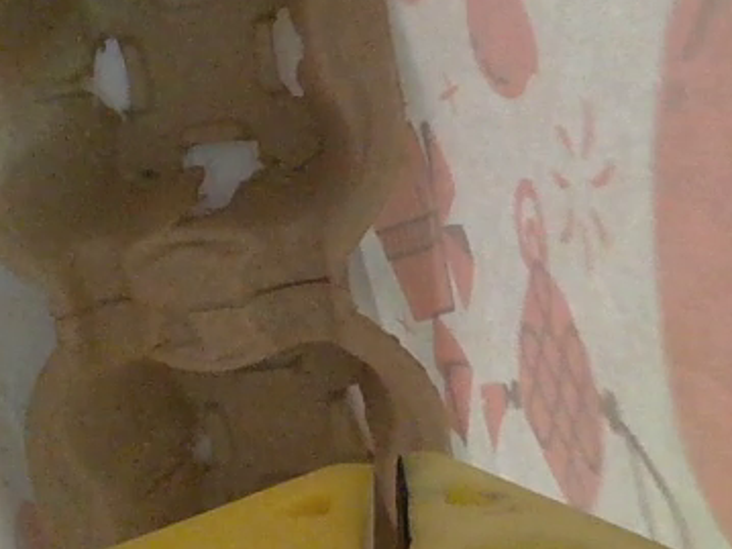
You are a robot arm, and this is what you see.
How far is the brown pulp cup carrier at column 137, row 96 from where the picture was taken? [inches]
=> 7 in
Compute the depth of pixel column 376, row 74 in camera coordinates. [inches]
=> 6 in
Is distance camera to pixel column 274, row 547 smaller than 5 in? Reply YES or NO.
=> YES
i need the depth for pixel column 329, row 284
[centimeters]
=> 16 cm
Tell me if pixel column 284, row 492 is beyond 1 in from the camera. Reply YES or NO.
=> YES
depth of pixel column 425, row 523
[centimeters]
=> 8 cm
